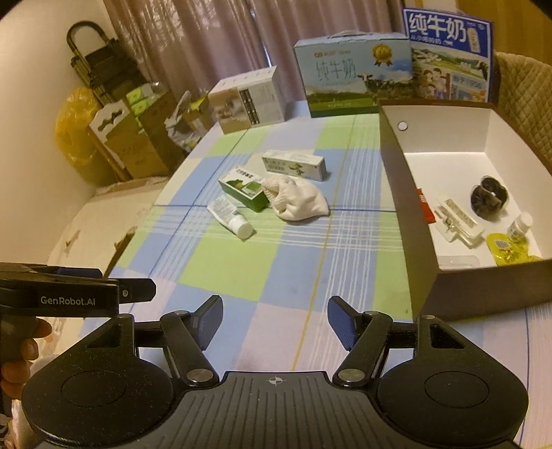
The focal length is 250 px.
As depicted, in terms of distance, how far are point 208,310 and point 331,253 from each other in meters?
0.267

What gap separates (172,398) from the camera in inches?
1.85

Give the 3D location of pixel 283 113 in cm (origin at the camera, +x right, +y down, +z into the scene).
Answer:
(2.2, -33.3, 62.6)

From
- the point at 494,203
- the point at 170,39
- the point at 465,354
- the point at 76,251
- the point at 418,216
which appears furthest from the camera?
the point at 170,39

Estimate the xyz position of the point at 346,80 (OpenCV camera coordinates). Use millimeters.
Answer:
(171, -376, 511)

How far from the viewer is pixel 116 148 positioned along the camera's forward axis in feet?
3.667

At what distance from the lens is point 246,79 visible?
0.588 meters

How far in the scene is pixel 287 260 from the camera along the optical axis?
365 mm

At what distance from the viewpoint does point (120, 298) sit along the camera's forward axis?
0.150m

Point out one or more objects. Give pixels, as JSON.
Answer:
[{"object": "open box", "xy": [407, 193]}]

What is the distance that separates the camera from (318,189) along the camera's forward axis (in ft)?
1.453

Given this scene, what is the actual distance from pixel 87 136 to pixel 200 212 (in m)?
1.264

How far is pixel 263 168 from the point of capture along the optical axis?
20.68 inches

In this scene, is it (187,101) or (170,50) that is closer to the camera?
(187,101)

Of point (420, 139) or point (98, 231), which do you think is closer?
point (420, 139)

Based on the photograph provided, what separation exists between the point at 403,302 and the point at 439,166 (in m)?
0.285

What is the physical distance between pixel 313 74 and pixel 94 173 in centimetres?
151.1

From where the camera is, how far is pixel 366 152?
1.556ft
